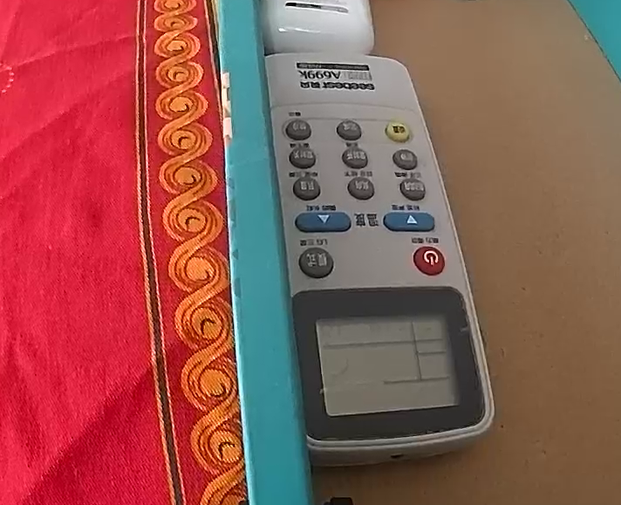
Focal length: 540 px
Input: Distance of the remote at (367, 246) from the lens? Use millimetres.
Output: I'd say 147 mm.
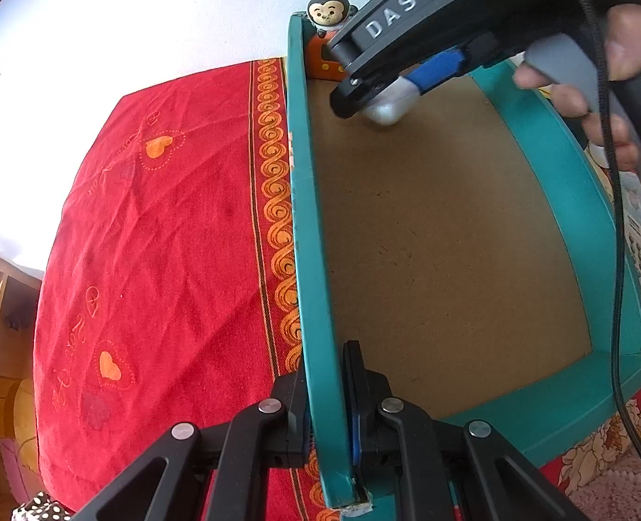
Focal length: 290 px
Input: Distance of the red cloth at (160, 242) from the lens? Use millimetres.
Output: I'd say 170 mm.
